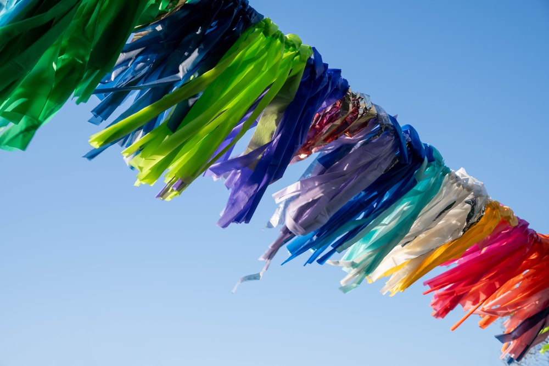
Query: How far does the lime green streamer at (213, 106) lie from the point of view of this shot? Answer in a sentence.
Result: From where the picture was taken, the lime green streamer at (213, 106) is about 4.1 feet away.
